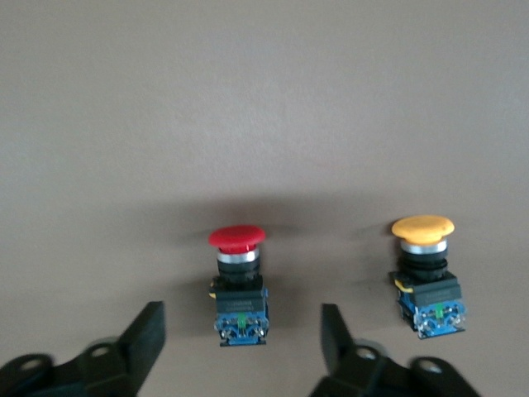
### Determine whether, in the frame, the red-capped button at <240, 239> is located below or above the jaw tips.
Above.

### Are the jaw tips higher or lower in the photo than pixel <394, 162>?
Lower.

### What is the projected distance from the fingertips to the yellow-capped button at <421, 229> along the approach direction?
53 millimetres.

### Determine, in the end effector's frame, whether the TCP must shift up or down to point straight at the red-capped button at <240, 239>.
Up.

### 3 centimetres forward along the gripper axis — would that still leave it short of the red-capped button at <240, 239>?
Yes.

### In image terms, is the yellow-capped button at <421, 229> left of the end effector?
No.

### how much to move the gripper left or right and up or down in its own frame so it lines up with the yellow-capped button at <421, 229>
Right 115 millimetres, up 34 millimetres.

